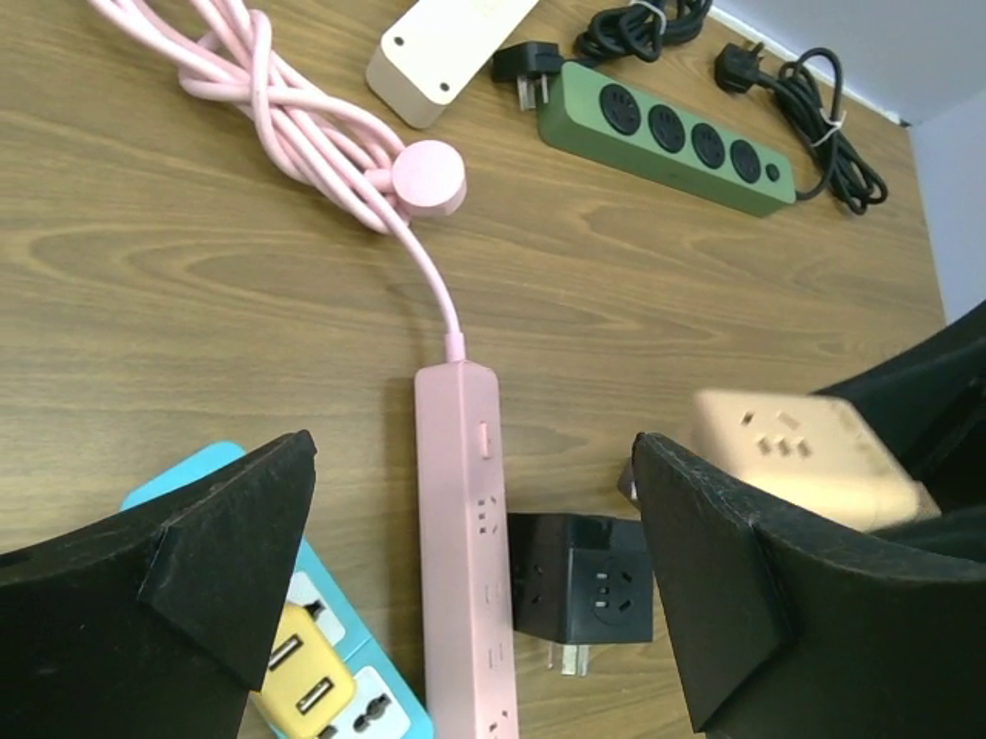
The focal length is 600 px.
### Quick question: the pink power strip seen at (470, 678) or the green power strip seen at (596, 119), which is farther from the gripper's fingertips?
The green power strip.

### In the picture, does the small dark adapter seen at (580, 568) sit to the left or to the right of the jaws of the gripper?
Right.

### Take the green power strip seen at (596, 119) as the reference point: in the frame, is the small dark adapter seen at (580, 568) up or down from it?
Down.

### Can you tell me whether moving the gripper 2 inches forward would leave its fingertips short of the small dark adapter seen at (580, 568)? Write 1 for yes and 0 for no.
0

